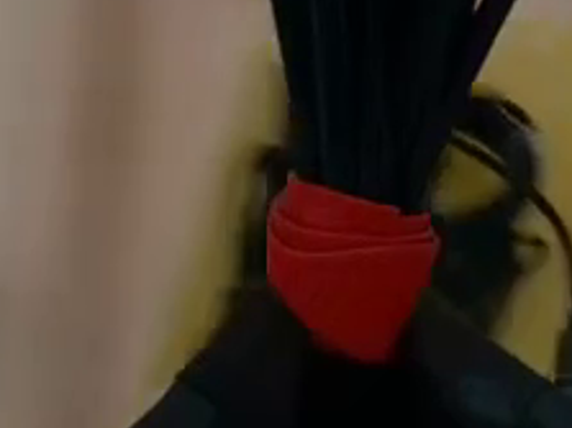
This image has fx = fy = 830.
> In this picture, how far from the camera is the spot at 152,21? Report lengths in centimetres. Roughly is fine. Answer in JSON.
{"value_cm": 36}
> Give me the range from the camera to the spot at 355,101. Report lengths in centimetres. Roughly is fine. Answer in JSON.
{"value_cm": 9}
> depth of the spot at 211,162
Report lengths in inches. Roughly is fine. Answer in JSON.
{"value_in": 14}
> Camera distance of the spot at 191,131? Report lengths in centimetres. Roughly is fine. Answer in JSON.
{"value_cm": 35}
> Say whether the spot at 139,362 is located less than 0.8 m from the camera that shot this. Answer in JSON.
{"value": true}
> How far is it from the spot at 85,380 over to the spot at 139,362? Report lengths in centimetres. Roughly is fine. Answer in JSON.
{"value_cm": 2}
